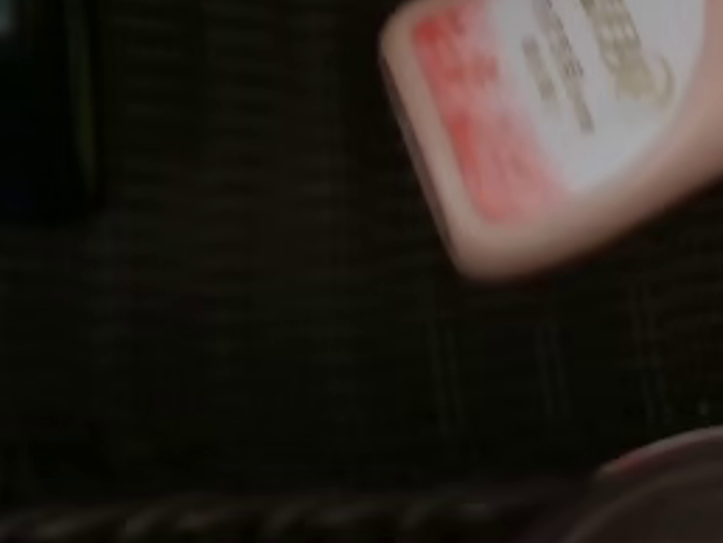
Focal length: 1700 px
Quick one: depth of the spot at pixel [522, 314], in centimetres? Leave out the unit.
34

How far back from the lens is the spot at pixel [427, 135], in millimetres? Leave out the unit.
319

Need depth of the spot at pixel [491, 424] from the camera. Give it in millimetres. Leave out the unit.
336

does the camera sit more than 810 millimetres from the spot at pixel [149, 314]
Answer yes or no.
No

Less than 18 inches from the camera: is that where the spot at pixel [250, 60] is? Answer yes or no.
Yes

